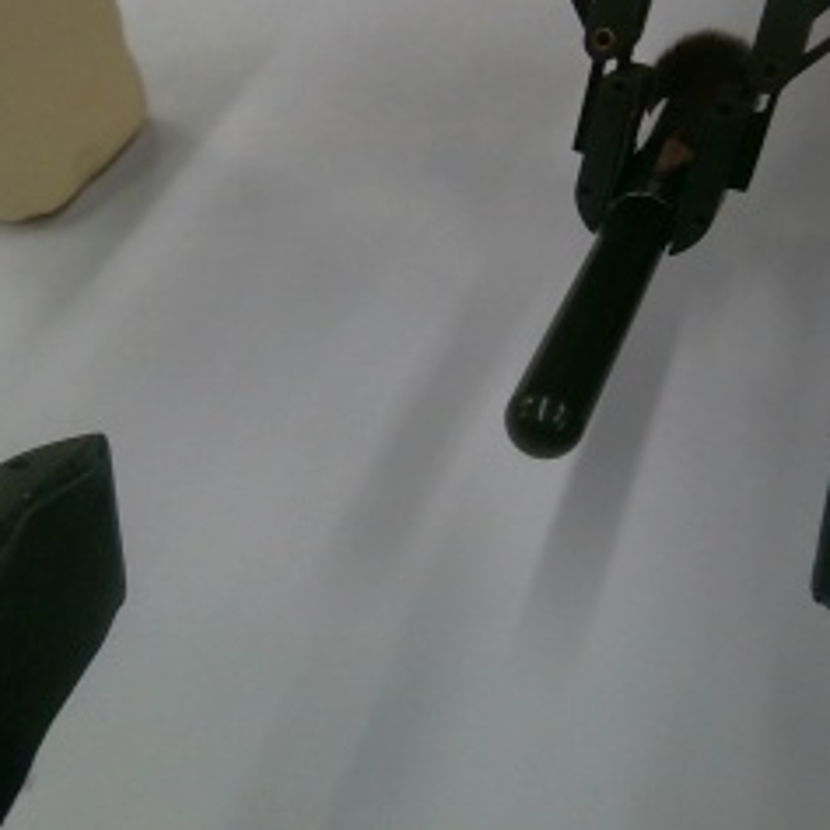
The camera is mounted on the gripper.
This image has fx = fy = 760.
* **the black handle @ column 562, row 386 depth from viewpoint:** 0.154 m
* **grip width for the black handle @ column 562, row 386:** 0.015 m
